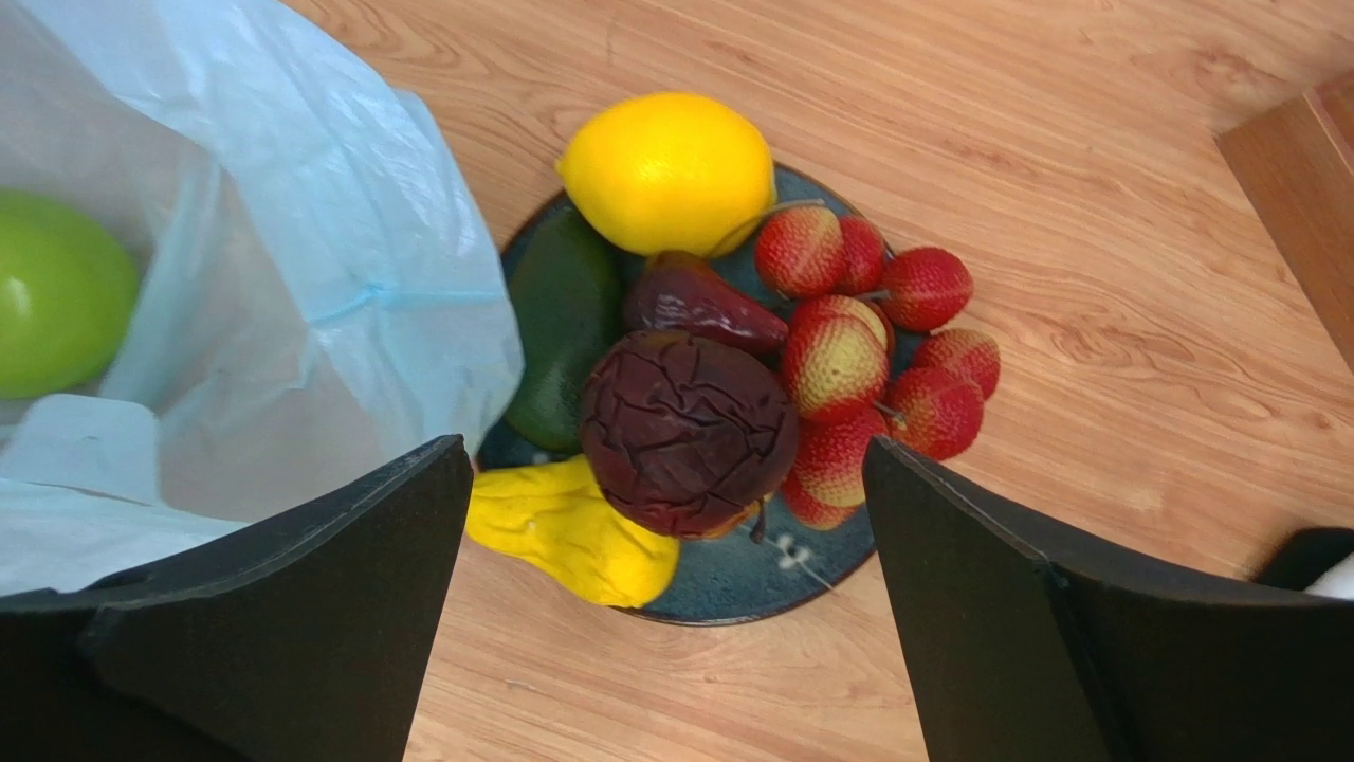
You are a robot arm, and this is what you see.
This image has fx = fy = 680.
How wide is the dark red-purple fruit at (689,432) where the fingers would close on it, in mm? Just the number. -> 66
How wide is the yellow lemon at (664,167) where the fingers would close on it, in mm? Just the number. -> 76
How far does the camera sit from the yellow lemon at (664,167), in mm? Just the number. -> 255
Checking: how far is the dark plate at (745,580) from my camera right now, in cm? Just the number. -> 29.7
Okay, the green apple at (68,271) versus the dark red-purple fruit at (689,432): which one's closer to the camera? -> dark red-purple fruit
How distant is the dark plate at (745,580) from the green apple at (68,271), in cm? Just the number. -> 28.8
